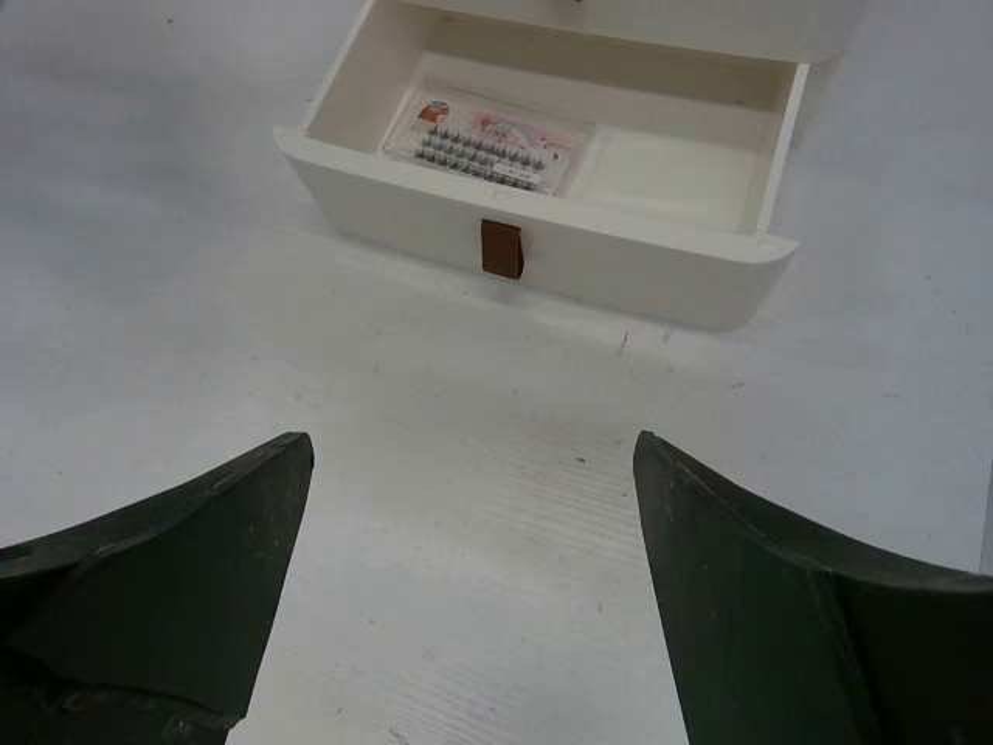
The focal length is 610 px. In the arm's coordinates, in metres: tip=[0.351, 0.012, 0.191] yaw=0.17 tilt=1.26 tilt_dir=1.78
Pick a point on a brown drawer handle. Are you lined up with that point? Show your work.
Brown drawer handle: at (501, 239)
Going straight down, the gripper lands at: (527, 536)
Offset right in the image ≈ -0.007 m
Offset up in the image ≈ 0.139 m
Image right, in the arm's axes = (cos(yaw), sin(yaw)) = (cos(0.17), sin(0.17)) = (0.986, 0.169)
Image up, in the arm's axes = (-sin(yaw), cos(yaw)) = (-0.169, 0.986)
Move = offset right × image right + offset up × image up = -0.007 × (0.986, 0.169) + 0.139 × (-0.169, 0.986) = (-0.030, 0.136) m
Goal = tip + move = (0.351, 0.012) + (-0.030, 0.136) = (0.321, 0.148) m
Distance to move = √((-0.030)² + 0.136²) = 0.139 m
Lined up (within 0.02 m)? 0.139 ≥ 0.02, so no
